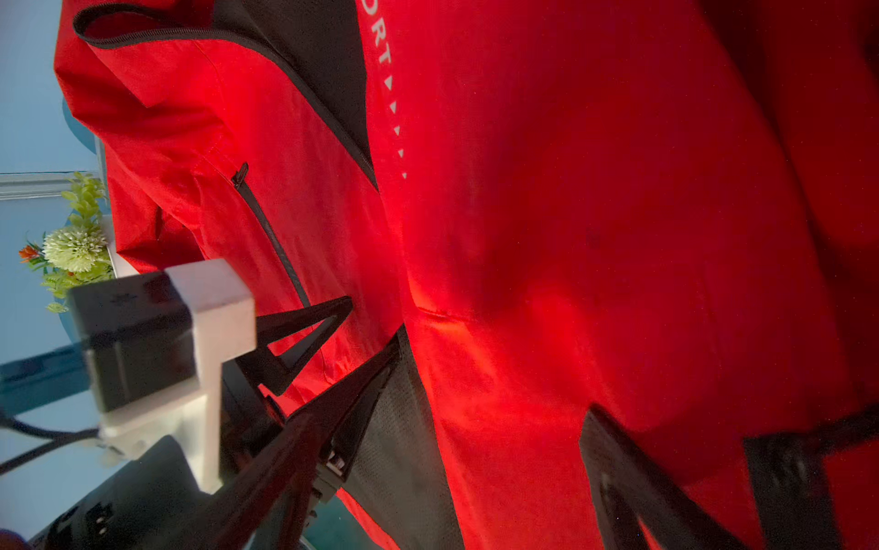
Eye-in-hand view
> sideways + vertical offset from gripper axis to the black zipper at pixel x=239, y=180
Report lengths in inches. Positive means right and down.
[-8, +0]
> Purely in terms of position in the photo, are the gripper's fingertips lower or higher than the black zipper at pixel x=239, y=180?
lower
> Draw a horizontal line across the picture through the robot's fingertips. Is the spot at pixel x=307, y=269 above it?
yes
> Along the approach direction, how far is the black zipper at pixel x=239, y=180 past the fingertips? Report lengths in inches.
11
